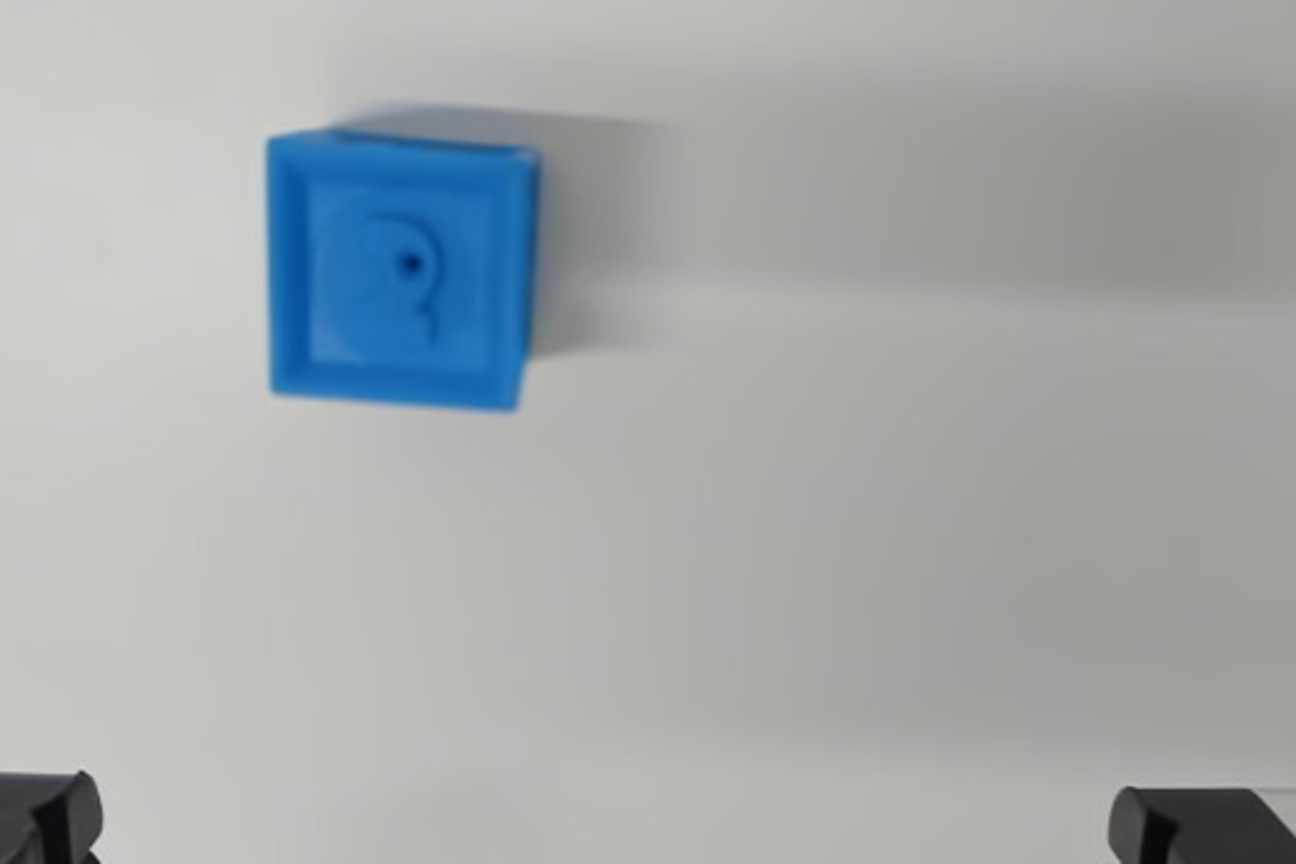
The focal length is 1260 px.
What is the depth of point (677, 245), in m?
0.316
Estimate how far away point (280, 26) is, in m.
0.301
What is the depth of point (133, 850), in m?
0.363
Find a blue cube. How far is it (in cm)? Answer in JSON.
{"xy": [398, 238], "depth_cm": 26.6}
